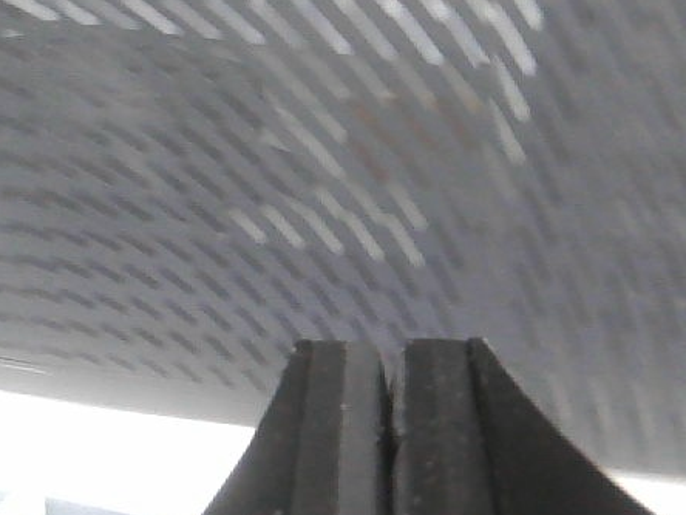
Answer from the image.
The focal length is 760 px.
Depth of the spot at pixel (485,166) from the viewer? 268 mm
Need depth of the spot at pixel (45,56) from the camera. 281 mm
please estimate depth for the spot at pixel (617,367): 299 mm
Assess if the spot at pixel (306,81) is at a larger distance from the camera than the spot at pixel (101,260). no
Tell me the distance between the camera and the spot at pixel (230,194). 294 mm
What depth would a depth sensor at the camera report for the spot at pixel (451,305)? 300 mm
